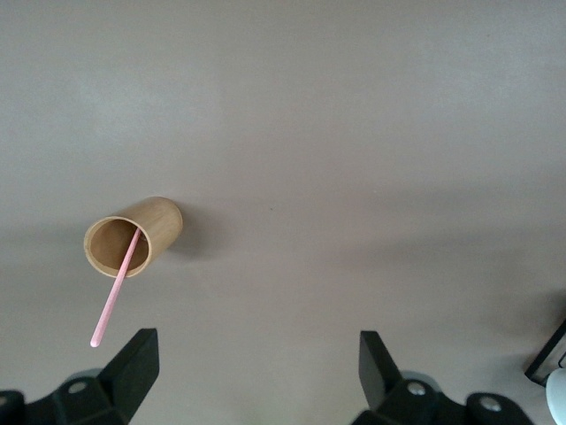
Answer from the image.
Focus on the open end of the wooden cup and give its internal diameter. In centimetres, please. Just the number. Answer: 7.4
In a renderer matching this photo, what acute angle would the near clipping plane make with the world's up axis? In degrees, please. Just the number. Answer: 77
